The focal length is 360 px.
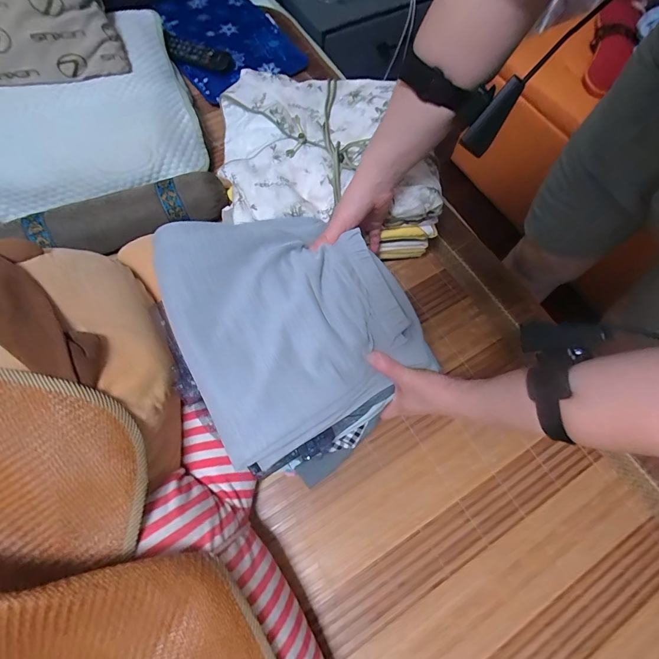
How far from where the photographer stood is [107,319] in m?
0.40

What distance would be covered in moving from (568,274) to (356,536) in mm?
583

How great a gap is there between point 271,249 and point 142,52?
2.000ft

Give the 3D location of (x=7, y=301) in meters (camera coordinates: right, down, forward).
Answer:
(-0.328, -0.029, 0.365)

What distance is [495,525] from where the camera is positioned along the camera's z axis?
47.6cm

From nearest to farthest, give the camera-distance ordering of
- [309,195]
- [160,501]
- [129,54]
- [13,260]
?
1. [160,501]
2. [13,260]
3. [309,195]
4. [129,54]

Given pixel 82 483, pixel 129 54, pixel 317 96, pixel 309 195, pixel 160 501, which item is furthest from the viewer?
pixel 129 54

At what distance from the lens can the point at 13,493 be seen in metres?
0.32

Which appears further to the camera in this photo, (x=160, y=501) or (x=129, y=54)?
(x=129, y=54)

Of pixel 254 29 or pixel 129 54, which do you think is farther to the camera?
pixel 254 29

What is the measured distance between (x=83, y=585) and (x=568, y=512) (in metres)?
0.56

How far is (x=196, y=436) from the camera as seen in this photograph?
44.0cm

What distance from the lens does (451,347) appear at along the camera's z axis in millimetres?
573

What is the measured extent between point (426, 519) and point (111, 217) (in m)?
0.66

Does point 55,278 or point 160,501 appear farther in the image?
point 55,278

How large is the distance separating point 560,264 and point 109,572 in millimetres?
756

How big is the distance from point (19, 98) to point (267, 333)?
0.68 m

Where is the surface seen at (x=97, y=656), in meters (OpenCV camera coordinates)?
(-0.191, 0.270, 0.296)

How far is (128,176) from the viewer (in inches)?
24.54

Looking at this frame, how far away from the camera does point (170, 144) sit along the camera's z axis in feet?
2.06

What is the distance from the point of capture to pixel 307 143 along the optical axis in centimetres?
53.8

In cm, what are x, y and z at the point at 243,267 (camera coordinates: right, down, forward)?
(-9.7, -7.1, 40.5)

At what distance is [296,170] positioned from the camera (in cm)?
52.5
